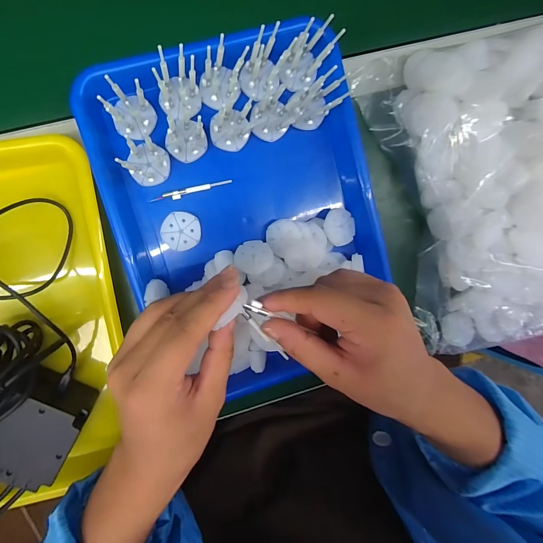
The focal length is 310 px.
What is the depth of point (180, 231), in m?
0.308
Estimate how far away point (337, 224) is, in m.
0.320
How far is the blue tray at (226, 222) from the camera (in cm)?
31.6
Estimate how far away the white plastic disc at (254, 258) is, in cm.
31.0
